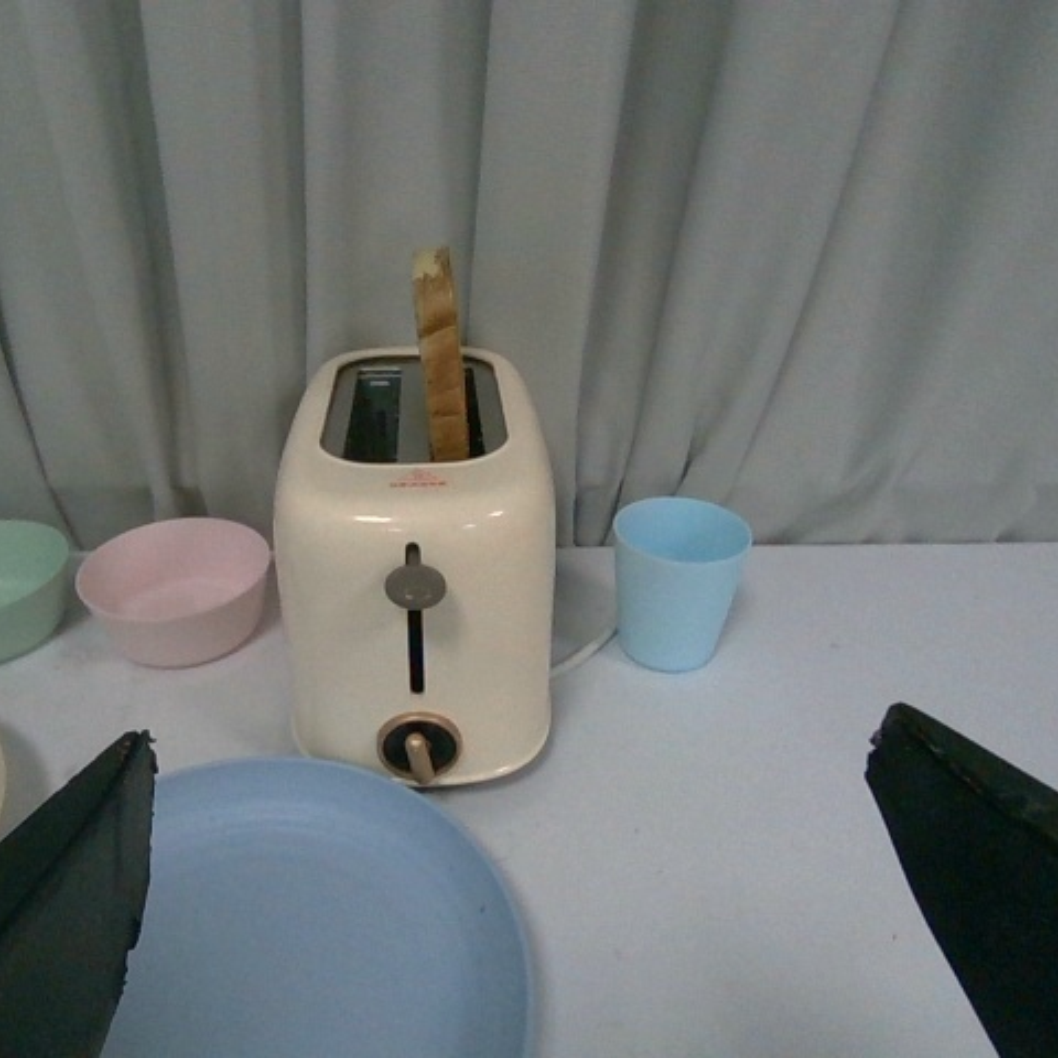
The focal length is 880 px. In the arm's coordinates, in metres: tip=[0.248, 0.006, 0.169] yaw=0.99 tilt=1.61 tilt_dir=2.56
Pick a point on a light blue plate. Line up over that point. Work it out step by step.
Light blue plate: at (320, 913)
Going straight down, the gripper lands: below the picture
Error right in the picture ~ -0.052 m
Error up in the picture ~ 0.178 m
Picture right, in the arm's axes = (cos(yaw), sin(yaw)) = (cos(0.99), sin(0.99)) = (0.549, 0.836)
Picture up, in the arm's axes = (-sin(yaw), cos(yaw)) = (-0.836, 0.549)
Move = error right * picture right + error up * picture up = -0.052 * (0.549, 0.836) + 0.178 * (-0.836, 0.549) = (-0.177, 0.054) m
Target = tip + move = (0.248, 0.006) + (-0.177, 0.054) = (0.071, 0.060) m
Length of the move = sqrt((-0.177)**2 + 0.054**2) = 0.185 m
Lined up before the move (within 0.02 m)? 0.185 >= 0.02, so no
